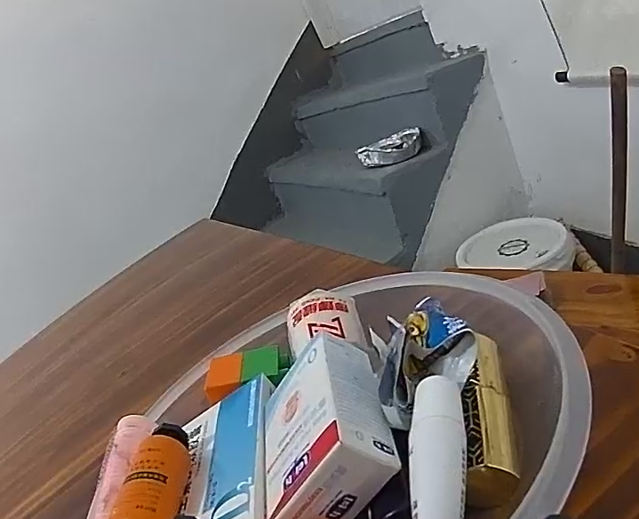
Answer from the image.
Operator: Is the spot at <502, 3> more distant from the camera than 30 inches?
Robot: Yes
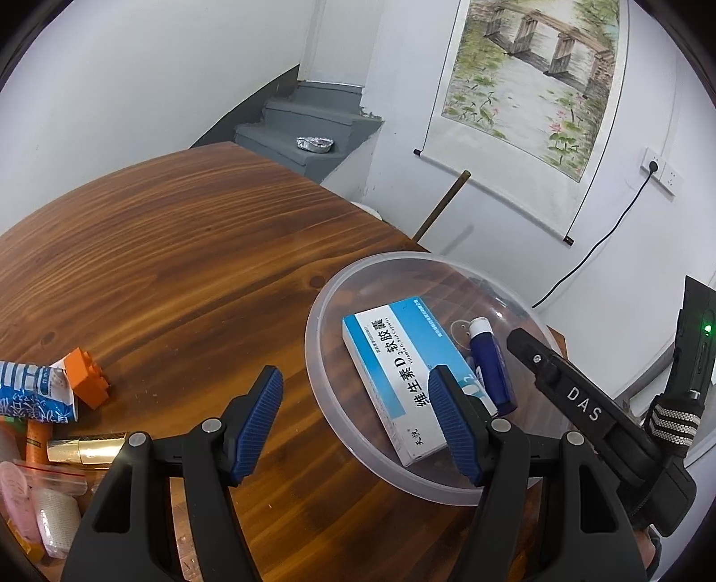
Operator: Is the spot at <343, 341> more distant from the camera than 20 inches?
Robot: No
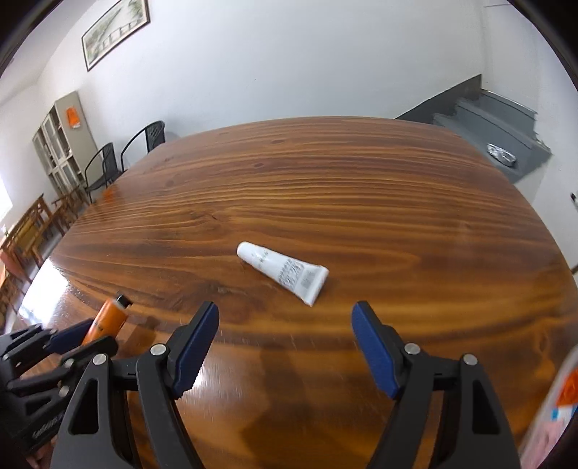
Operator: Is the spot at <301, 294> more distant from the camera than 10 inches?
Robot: No
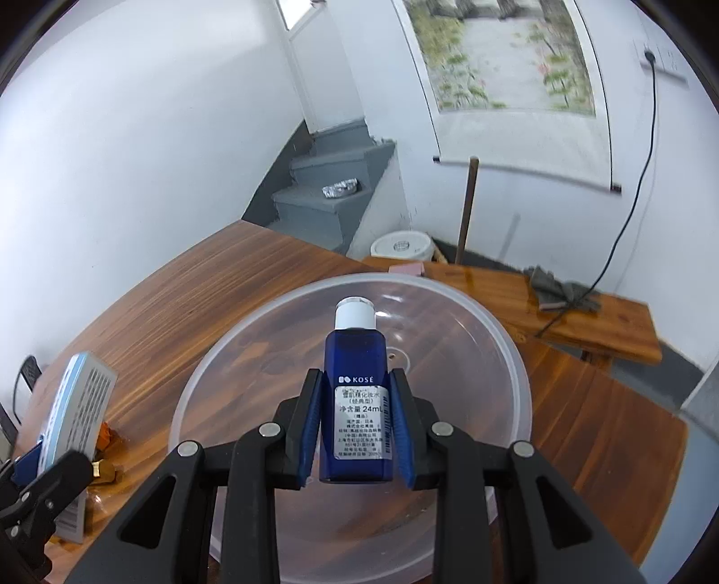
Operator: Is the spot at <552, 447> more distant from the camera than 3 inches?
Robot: Yes
